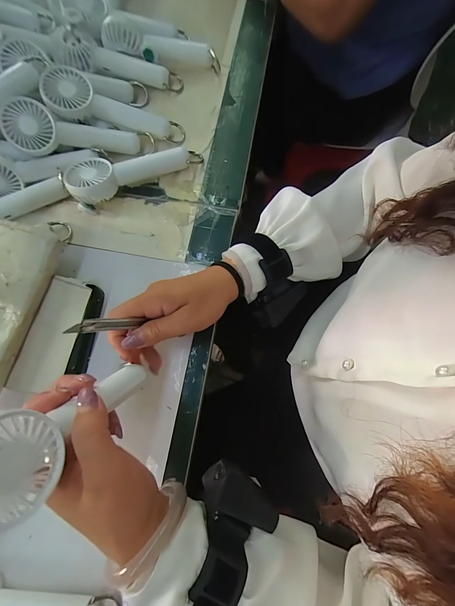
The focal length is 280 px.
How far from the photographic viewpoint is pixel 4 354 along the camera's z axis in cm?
26.7

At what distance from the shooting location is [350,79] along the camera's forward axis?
515mm

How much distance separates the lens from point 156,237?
0.343m

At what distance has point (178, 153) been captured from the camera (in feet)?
1.136

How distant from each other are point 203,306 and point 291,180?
705mm

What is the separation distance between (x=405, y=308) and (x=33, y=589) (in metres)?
0.407

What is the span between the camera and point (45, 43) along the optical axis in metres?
0.378

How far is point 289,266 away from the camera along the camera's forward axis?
0.991 feet

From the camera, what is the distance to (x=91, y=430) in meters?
0.176

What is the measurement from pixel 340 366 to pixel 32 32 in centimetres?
56.4

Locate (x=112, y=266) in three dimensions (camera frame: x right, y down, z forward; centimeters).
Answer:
(-14.1, -4.5, 34.0)

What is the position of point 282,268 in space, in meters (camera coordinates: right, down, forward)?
(0.059, -0.037, 0.298)

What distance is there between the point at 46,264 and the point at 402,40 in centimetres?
64.0

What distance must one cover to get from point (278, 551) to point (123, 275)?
0.308 metres

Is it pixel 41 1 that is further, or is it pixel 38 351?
pixel 41 1

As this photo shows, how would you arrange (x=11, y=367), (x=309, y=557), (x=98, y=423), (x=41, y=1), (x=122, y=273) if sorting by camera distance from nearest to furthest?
(x=98, y=423)
(x=309, y=557)
(x=11, y=367)
(x=122, y=273)
(x=41, y=1)

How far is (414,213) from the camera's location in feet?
0.660

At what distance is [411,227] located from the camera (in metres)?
0.200

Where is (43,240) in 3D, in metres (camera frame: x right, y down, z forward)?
(-0.192, -0.066, 0.290)

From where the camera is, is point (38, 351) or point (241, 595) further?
point (38, 351)

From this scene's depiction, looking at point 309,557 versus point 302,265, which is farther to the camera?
point 302,265

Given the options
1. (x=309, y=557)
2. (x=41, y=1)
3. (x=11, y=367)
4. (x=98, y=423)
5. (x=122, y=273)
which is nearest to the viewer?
(x=98, y=423)

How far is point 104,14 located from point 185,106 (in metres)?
0.147
